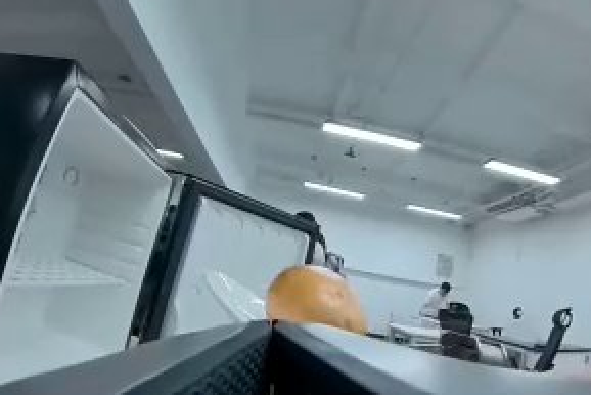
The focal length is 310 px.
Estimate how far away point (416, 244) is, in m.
5.587
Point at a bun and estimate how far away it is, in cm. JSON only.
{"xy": [311, 297], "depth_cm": 20.8}
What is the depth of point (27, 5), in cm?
269.4
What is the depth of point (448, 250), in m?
5.522
